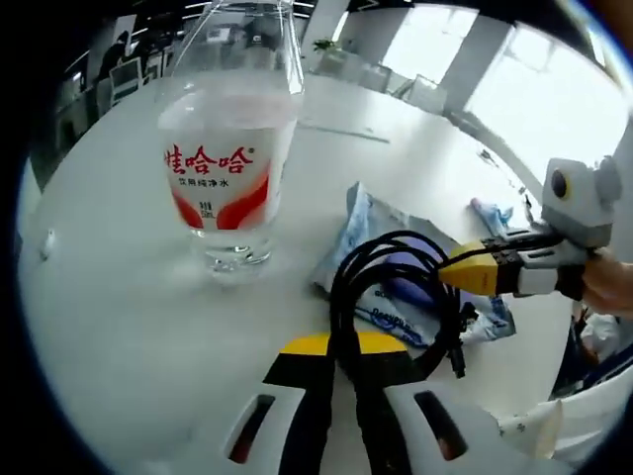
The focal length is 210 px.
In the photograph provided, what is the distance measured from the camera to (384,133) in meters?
0.398

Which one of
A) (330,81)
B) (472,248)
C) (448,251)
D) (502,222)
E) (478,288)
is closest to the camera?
(478,288)

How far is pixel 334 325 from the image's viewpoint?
136 mm

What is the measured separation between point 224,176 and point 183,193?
0.020 meters

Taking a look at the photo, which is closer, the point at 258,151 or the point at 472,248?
the point at 258,151

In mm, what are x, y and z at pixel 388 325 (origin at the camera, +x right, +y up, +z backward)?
(38, -60, -145)

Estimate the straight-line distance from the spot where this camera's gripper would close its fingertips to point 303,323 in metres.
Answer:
0.023

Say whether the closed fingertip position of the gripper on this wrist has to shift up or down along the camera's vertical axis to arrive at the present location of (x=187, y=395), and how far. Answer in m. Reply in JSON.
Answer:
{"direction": "down", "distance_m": 0.042}

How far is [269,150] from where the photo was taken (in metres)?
0.064

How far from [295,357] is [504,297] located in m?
0.294

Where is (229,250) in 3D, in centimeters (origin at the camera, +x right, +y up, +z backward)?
(-5.5, -0.3, -9.7)

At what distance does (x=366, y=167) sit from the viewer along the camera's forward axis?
0.909 feet

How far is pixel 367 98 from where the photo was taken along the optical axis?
1.954 feet

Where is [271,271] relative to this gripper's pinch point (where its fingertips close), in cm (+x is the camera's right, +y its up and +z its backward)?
(-4.6, 3.0, -2.4)

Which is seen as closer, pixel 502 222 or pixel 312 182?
pixel 312 182

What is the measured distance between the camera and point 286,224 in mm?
177

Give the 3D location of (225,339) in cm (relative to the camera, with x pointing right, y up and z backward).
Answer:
(-7.1, -6.0, -10.9)

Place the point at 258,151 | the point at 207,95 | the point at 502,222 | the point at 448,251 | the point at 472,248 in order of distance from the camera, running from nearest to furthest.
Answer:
the point at 207,95 → the point at 258,151 → the point at 472,248 → the point at 448,251 → the point at 502,222

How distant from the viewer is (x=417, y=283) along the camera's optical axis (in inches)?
6.16

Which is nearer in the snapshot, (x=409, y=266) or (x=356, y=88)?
(x=409, y=266)

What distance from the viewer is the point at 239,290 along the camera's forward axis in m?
0.132

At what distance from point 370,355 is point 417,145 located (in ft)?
1.564

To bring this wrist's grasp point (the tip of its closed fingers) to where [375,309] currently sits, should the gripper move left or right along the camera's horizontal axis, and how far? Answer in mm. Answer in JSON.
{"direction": "right", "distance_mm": 31}

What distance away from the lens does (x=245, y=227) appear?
85 mm

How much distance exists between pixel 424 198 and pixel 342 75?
1829 mm

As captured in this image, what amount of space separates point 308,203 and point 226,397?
177 mm
